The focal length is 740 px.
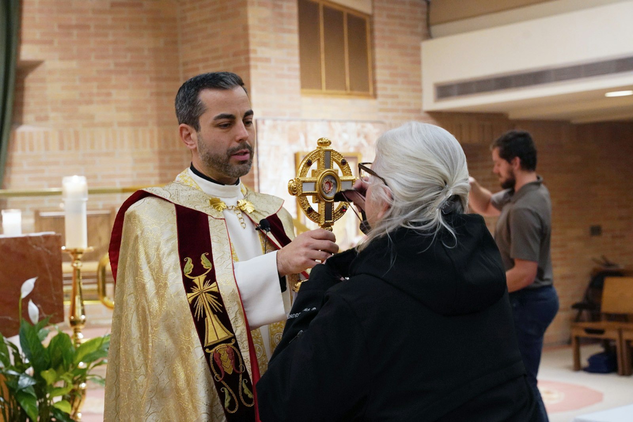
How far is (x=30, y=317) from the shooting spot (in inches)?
128

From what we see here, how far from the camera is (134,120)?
7379 mm

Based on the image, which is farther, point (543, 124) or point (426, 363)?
point (543, 124)

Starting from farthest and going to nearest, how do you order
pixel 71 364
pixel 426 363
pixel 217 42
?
pixel 217 42, pixel 71 364, pixel 426 363

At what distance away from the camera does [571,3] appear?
7.17 meters

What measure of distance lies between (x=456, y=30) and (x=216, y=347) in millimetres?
6694

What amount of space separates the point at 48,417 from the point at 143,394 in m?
0.94

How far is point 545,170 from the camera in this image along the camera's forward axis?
30.6ft

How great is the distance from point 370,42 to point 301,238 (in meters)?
6.13

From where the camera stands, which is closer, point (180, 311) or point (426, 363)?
point (426, 363)

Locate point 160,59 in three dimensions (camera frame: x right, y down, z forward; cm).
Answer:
(-157, -153, 743)

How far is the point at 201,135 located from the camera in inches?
89.7

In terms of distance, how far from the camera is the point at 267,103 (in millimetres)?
6895

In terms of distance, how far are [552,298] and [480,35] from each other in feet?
13.3

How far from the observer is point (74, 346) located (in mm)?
3080

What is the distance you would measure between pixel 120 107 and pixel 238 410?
572cm

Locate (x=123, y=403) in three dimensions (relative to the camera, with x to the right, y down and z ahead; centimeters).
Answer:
(-57, 57, 217)

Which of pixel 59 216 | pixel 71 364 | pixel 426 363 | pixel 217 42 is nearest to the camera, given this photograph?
pixel 426 363

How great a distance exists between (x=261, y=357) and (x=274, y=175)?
15.2 feet

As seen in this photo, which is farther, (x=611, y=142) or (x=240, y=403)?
(x=611, y=142)

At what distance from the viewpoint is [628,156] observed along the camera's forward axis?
1014 cm

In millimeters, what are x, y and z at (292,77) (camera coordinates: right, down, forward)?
(-233, -1276, 7062)

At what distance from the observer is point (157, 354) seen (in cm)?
210
